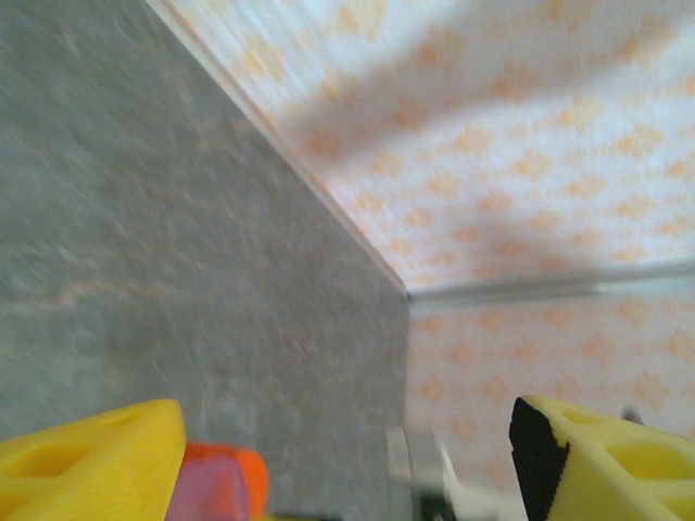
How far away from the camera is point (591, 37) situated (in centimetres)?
42.3

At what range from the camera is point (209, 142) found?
44.1 centimetres

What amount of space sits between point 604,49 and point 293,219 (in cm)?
39.1

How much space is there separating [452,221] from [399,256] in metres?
0.15

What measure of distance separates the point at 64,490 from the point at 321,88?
20.16 inches

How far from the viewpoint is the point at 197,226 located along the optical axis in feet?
1.35

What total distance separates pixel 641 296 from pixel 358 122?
0.62 meters

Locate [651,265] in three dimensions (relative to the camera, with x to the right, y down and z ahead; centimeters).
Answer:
(55.3, 0.7, 75.8)

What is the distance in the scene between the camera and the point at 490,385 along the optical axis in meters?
0.82

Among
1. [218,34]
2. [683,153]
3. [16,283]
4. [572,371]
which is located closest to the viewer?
[16,283]

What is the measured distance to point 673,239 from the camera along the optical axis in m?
0.69

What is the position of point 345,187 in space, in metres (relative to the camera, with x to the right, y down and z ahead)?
(0.006, -0.116, 0.670)

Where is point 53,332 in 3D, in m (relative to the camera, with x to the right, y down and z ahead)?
(-0.195, 0.048, 0.285)

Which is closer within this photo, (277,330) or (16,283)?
(16,283)

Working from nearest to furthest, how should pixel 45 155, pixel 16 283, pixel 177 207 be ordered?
pixel 16 283 < pixel 45 155 < pixel 177 207

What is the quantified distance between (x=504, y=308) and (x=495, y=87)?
1.700 ft

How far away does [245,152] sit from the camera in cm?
49.4

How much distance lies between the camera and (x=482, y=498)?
15.8 centimetres

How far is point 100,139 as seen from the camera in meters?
0.34

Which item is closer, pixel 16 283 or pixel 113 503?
pixel 113 503

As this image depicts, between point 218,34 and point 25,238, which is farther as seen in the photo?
point 218,34

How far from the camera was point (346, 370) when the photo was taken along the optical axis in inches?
24.92

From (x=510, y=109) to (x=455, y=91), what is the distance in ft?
0.24
